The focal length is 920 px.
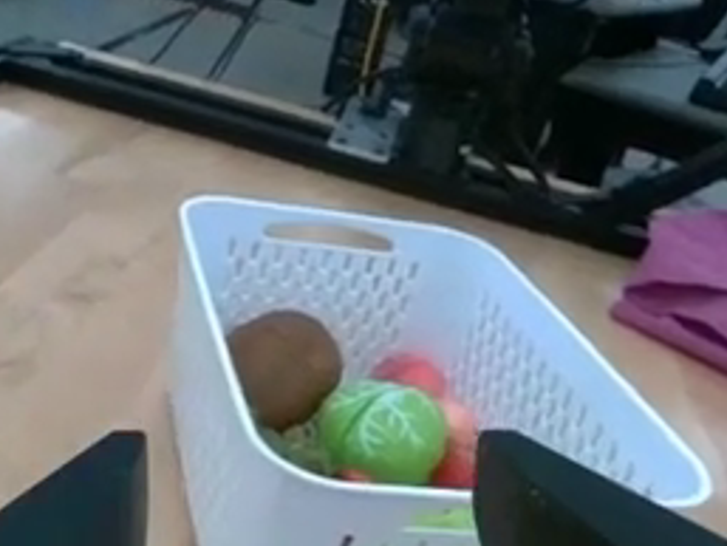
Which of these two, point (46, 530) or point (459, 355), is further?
point (459, 355)

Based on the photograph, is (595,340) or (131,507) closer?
(131,507)

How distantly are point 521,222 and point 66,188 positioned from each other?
356mm

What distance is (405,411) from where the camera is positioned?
1.164 feet

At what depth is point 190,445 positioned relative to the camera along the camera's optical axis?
33.0 centimetres

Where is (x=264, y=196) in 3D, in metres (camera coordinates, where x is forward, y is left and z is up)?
(0.651, 0.072, 0.054)

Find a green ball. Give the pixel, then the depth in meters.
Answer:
(380, 431), 0.349 meters

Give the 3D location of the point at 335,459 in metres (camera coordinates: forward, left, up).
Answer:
(0.352, 0.012, -0.072)

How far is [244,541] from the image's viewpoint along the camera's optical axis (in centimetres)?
25.6

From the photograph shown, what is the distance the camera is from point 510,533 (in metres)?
0.10

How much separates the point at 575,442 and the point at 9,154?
0.43 metres

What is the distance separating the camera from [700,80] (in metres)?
1.10

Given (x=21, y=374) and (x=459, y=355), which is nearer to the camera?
(x=21, y=374)

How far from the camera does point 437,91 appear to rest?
0.74 meters

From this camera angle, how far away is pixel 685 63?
129.2 centimetres

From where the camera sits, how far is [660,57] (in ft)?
4.25

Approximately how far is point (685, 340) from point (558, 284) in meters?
0.10

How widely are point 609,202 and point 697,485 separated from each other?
19.24 inches
